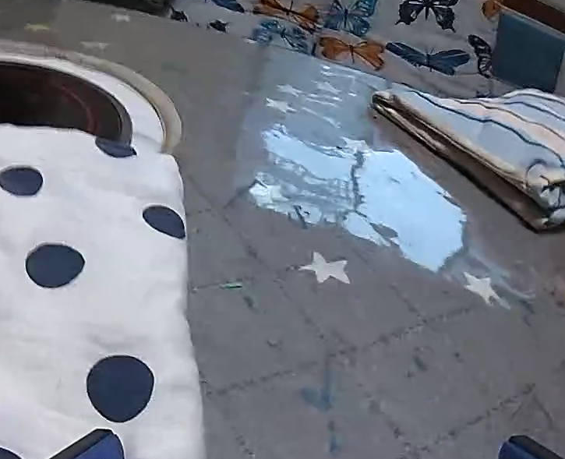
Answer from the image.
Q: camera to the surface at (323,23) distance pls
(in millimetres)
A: ~1853 mm.
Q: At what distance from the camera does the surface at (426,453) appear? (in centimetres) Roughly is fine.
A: ~19 cm.
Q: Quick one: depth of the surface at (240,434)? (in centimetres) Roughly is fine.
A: ~18 cm.
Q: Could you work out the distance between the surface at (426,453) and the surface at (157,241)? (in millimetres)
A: ~128 mm.
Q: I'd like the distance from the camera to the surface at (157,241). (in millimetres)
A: ~219 mm.
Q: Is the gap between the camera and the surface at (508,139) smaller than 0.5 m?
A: Yep.
